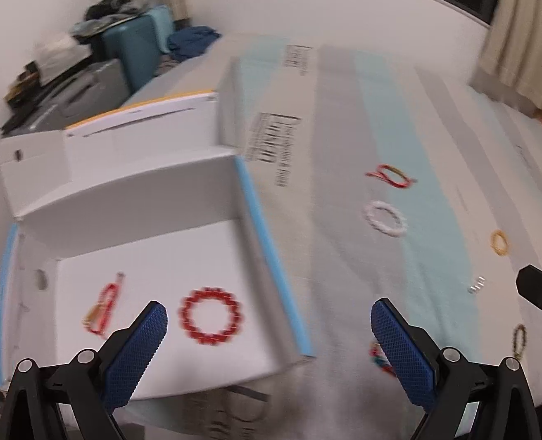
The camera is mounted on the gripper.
Which is the more distant of pixel (289, 201) and the white box @ (138, 195)?
1. the white box @ (138, 195) 2. pixel (289, 201)
2. pixel (289, 201)
does pixel (229, 251) sit closer to the lens than pixel (292, 131) does
1. No 2. Yes
2. Yes
I need to know which of pixel (105, 250) and pixel (219, 151) is farther from the camera.
1. pixel (219, 151) 2. pixel (105, 250)
2. pixel (105, 250)
For this image, determine the depth of pixel (279, 18).
1. 1.296 meters 2. 1.918 meters 3. 0.876 meters
3. 0.876 meters
How far off is the white box @ (138, 195) from pixel (229, 251)?
1. 0.099 meters 2. 0.069 meters 3. 0.204 meters 4. 0.143 meters
4. 0.143 meters
Find the distance between pixel (315, 246) and the camera.
1. 0.508 meters 2. 0.350 meters
2. 0.350 meters
